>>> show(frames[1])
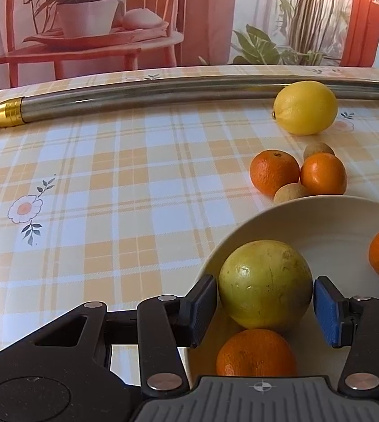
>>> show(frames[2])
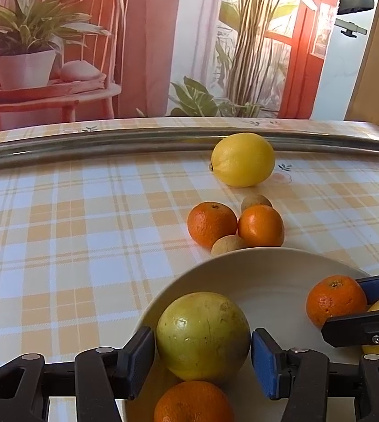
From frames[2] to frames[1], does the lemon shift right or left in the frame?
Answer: right
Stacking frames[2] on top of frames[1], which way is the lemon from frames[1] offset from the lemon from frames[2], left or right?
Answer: right
